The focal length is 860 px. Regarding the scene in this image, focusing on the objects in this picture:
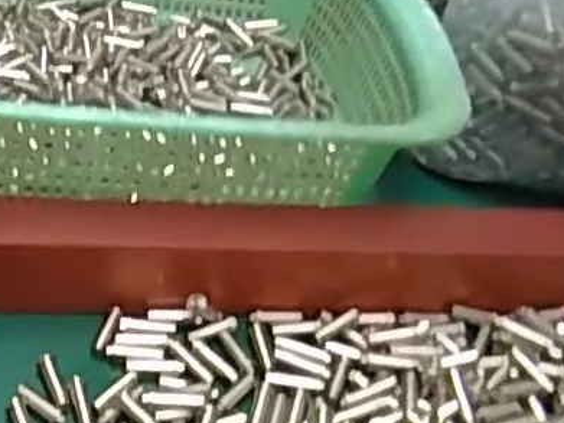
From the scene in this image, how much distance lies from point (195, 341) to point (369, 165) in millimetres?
142

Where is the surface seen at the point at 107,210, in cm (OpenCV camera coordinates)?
(-6.7, 0.0, 32.2)

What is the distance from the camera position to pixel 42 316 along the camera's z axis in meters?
0.33

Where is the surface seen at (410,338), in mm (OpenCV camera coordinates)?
(45, 47, 350)

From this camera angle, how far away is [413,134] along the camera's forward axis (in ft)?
1.12

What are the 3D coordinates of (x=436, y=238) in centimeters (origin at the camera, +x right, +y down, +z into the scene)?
(5.7, 0.9, 36.4)

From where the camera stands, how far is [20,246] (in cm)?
30.3

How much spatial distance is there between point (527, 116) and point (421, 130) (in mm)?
85

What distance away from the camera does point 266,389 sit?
1.058ft

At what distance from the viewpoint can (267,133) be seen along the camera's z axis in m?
0.32

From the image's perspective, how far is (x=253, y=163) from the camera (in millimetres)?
413

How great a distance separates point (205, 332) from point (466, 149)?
162 mm

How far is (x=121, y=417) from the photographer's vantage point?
0.30m

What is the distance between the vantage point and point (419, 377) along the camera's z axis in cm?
33.8

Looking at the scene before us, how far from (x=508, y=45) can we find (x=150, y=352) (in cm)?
20.5

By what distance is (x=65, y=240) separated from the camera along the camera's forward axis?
0.31 metres
